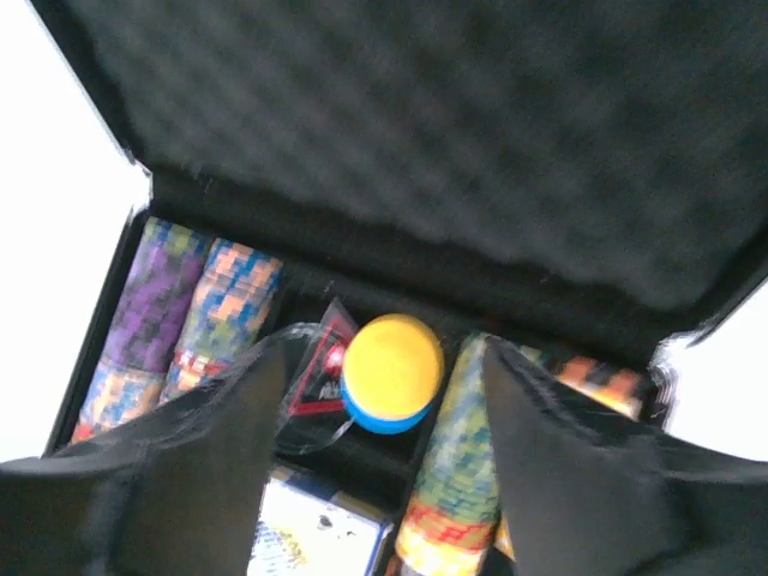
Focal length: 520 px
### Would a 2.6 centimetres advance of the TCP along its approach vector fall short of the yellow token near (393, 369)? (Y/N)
Y

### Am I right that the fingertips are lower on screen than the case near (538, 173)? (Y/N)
Y

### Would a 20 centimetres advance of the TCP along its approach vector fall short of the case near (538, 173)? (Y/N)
N

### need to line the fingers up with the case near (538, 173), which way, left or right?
right

